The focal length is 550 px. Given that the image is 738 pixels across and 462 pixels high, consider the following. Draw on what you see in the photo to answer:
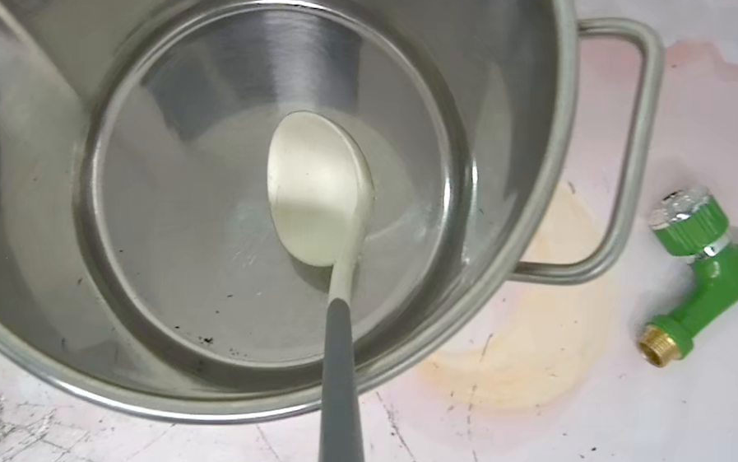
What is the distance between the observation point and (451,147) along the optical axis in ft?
1.23

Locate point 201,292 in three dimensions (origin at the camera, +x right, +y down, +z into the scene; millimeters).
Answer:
(-109, 37, 350)

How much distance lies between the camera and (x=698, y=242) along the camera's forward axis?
1.137ft

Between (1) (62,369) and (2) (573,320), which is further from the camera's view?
(2) (573,320)

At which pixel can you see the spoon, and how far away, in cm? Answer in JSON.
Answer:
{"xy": [321, 191], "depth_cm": 29.3}

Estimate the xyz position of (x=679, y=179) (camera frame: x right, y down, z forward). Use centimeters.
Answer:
(20.8, -3.1, 38.8)

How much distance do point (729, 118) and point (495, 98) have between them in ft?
0.69

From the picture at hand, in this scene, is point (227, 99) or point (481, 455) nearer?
point (481, 455)

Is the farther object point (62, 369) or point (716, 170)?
point (716, 170)

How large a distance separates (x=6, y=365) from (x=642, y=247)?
419 mm

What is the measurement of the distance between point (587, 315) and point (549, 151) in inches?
7.69

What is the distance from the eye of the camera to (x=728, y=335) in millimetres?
368

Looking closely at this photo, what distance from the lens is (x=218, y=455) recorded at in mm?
334

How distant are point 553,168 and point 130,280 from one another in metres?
0.27

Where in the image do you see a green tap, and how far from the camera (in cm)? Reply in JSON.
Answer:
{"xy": [707, 276], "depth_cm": 35.4}

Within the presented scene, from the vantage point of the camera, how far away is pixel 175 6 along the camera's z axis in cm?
36.8

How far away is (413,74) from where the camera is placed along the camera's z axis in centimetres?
38.3

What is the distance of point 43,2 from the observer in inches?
11.01

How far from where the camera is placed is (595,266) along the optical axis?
0.19m
